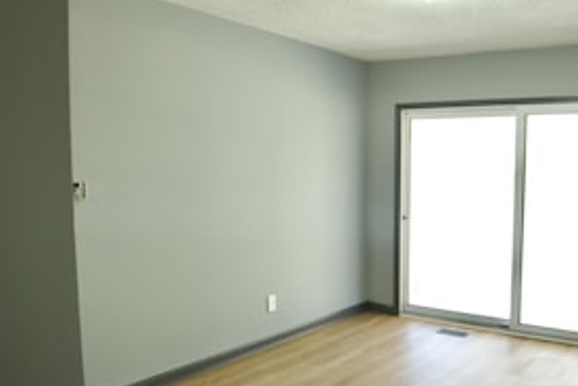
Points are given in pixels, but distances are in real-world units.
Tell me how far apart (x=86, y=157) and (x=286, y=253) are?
1.73m

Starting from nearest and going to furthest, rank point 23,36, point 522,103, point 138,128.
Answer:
point 23,36 < point 138,128 < point 522,103

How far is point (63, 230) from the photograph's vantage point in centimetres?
94

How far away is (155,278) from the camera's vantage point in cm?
366

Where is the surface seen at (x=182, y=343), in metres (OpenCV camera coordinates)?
(-0.66, 1.02, 3.80)

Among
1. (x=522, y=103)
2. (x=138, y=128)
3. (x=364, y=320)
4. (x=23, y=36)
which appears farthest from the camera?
(x=364, y=320)

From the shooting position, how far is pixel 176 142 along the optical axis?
3.74 m

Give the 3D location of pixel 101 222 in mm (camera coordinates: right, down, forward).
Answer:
(-1021, 182, 3416)

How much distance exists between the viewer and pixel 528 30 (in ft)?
11.8

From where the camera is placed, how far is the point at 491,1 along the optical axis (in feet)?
9.97

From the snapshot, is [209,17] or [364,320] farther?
[364,320]

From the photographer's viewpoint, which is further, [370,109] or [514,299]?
[370,109]

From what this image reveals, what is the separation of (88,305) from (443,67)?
3.36 m

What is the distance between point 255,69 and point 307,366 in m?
2.24

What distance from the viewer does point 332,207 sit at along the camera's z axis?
16.2 ft

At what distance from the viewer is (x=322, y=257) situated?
483cm

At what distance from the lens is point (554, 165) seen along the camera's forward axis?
4069 millimetres

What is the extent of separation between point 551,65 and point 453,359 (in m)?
2.53

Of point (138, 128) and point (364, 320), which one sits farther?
point (364, 320)

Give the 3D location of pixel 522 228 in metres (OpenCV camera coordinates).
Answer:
(2.04, 0.31, 4.26)

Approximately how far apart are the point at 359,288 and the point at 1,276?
4.62 meters

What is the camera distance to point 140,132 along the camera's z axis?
3.57 m

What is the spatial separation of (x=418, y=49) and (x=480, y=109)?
0.76m
